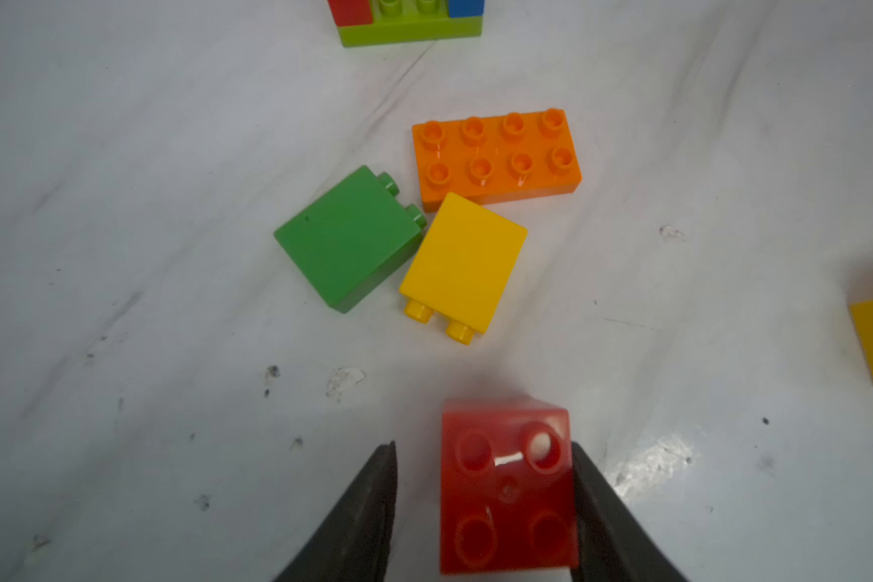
Q1. What's the spacing between the jaw tips and the yellow square brick at x=464, y=262? Use a full sentence.
A1. The distance separating the yellow square brick at x=464, y=262 from the fingertips is 5.7 centimetres.

Q2. What's the spacing between the jaw tips and the green brick at x=348, y=239? Use a full sentence.
A2. The distance separating the green brick at x=348, y=239 from the fingertips is 7.6 centimetres.

Q3. What's the spacing between the jaw tips and the loose orange brick at x=498, y=155? Use a full sentence.
A3. The distance separating the loose orange brick at x=498, y=155 from the fingertips is 10.0 centimetres.

Q4. What's the spacing between the jaw tips and the red square brick at x=506, y=490? Use a full sentence.
A4. The distance separating the red square brick at x=506, y=490 from the fingertips is 1.7 centimetres.

